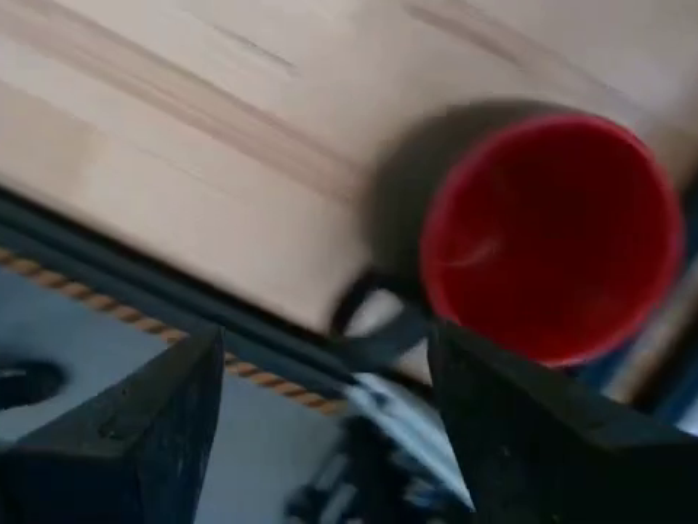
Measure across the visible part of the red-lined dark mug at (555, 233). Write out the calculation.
Real span ≈ 13.9 cm
Edge pixels: (367, 233), (681, 233)
Apparent span = 681 − 367 = 314 px
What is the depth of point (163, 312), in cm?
26.9
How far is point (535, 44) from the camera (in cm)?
24.1
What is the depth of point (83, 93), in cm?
24.6
